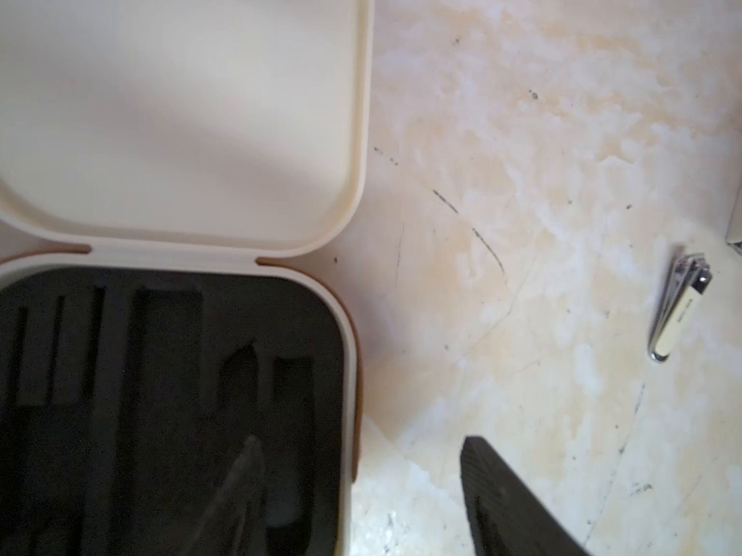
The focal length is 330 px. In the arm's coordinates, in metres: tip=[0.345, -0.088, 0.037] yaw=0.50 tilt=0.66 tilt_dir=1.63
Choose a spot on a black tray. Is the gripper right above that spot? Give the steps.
Black tray: at (132, 410)
Spot straight below the gripper: (347, 438)
Error right in the picture ≈ -0.063 m
Error up in the picture ≈ 0.013 m
Picture right, in the arm's axes = (cos(yaw), sin(yaw)) = (cos(0.50), sin(0.50)) = (0.878, 0.479)
Picture up, in the arm's axes = (-sin(yaw), cos(yaw)) = (-0.479, 0.878)
Move = error right × picture right + error up × picture up = -0.063 × (0.878, 0.479) + 0.013 × (-0.479, 0.878) = (-0.062, -0.019) m
Target = tip + move = (0.345, -0.088) + (-0.062, -0.019) = (0.283, -0.107) m
Length of the move = √((-0.062)² + (-0.019)²) = 0.065 m
Lined up (within 0.02 m)? 0.065 ≥ 0.02, so no
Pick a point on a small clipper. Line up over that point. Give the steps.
Small clipper: at (680, 311)
Spot straight below the gripper: (347, 438)
Error right in the picture ≈ 0.177 m
Error up in the picture ≈ 0.039 m
Picture right, in the arm's axes = (cos(yaw), sin(yaw)) = (cos(0.50), sin(0.50)) = (0.878, 0.479)
Picture up, in the arm's axes = (-sin(yaw), cos(yaw)) = (-0.479, 0.878)
Move = error right × picture right + error up × picture up = 0.177 × (0.878, 0.479) + 0.039 × (-0.479, 0.878) = (0.137, 0.119) m
Target = tip + move = (0.345, -0.088) + (0.137, 0.119) = (0.482, 0.031) m
Length of the move = √(0.137² + 0.119²) = 0.181 m
Lined up to begin with (within 0.02 m)? 0.181 ≥ 0.02, so no
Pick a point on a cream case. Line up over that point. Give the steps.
Cream case: at (351, 361)
Spot straight below the gripper: (347, 438)
Error right in the picture ≈ 0.001 m
Error up in the picture ≈ 0.023 m
Picture right, in the arm's axes = (cos(yaw), sin(yaw)) = (cos(0.50), sin(0.50)) = (0.878, 0.479)
Picture up, in the arm's axes = (-sin(yaw), cos(yaw)) = (-0.479, 0.878)
Move = error right × picture right + error up × picture up = 0.001 × (0.878, 0.479) + 0.023 × (-0.479, 0.878) = (-0.010, 0.021) m
Target = tip + move = (0.345, -0.088) + (-0.010, 0.021) = (0.335, -0.067) m
Length of the move = √((-0.010)² + 0.021²) = 0.023 m
Lined up to begin with (within 0.02 m)? 0.023 ≥ 0.02, so no
